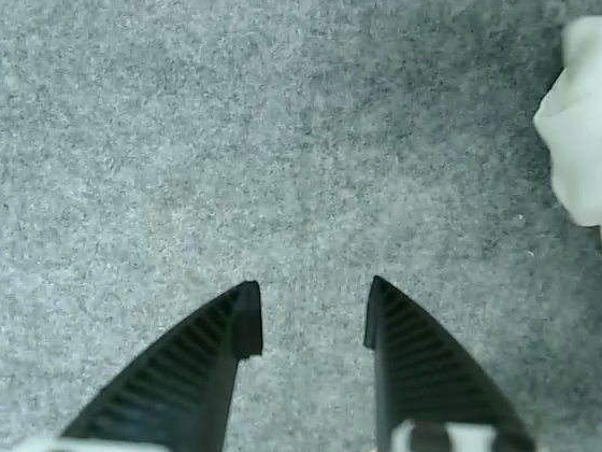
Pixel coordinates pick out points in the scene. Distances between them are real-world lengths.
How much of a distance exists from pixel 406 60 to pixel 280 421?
189mm

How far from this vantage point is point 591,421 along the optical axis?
0.25 m

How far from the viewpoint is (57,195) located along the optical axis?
233 millimetres

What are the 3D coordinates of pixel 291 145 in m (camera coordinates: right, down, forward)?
(-0.004, -0.037, 0.221)

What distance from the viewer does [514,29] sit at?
203 mm

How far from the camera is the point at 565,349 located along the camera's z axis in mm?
238

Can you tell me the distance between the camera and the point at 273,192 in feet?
0.74

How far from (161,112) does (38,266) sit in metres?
0.10

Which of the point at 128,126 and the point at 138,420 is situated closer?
the point at 138,420

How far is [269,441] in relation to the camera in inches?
10.27

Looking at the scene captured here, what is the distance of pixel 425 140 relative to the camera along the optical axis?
0.22 m

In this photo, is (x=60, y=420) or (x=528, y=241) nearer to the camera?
(x=528, y=241)

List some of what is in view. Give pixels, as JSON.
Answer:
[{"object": "white shirt", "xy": [595, 160]}]

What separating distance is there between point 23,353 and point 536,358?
0.26 metres

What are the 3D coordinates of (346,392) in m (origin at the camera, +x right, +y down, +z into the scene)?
(0.023, 0.084, 0.248)

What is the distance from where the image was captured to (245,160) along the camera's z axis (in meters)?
0.22

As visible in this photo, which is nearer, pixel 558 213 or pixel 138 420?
pixel 138 420

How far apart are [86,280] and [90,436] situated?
182 millimetres
